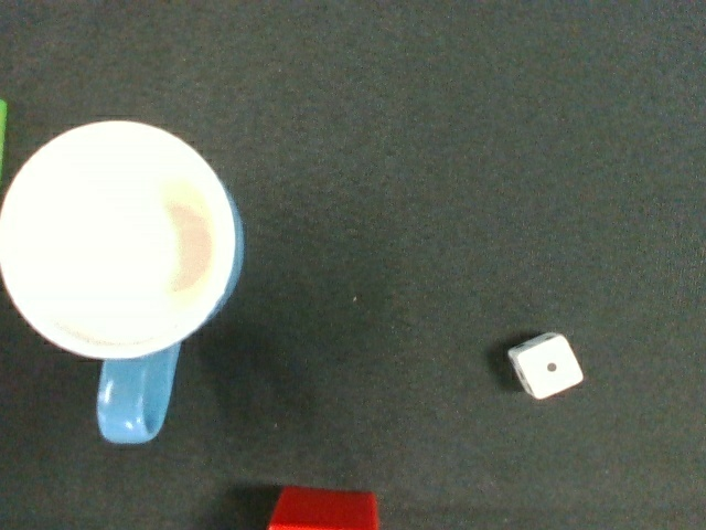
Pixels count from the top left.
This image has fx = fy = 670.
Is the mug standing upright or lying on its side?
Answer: Standing upright
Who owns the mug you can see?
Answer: Can't tell from the photo
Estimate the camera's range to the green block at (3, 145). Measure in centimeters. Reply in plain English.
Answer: I'd say 23.2 cm.
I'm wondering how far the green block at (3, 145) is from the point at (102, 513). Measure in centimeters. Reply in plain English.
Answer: That's roughly 13.0 cm.
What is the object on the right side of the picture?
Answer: A white die
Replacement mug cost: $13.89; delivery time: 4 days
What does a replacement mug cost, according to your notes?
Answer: $13.89
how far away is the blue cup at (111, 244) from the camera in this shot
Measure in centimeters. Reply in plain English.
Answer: Its depth is about 21.4 cm.
